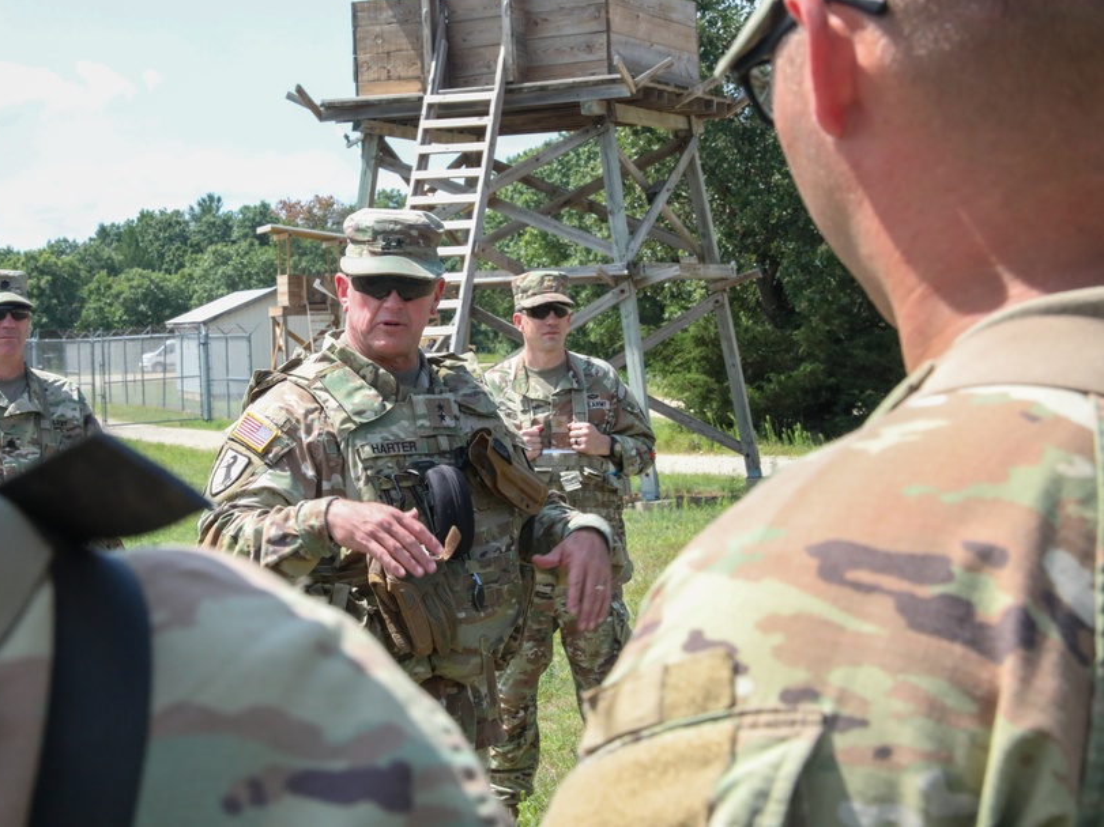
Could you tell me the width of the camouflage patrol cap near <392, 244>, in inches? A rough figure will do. 7
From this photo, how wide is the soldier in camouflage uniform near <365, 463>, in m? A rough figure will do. 0.61
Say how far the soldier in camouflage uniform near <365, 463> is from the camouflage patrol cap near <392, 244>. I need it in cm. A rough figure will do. 51
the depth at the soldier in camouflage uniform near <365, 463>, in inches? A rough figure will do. 151
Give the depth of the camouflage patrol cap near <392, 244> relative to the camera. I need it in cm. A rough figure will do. 412
